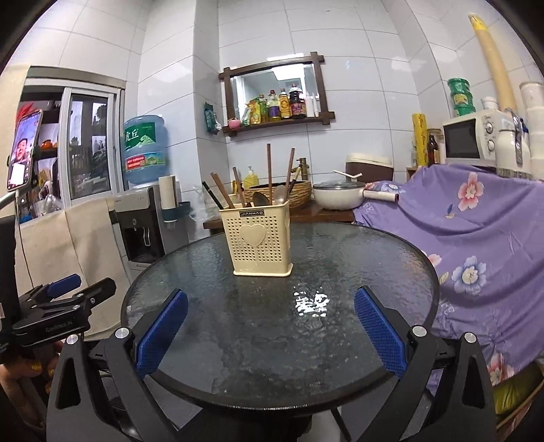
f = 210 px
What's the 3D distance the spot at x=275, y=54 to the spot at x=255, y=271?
about 61.0 inches

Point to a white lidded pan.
x=338, y=196

